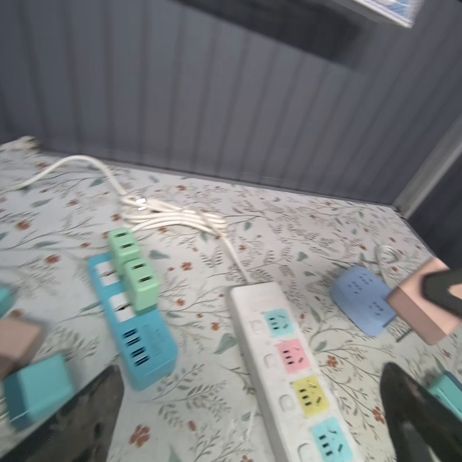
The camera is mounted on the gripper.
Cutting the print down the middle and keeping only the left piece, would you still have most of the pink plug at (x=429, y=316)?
no
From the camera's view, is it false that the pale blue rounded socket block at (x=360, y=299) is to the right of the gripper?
no
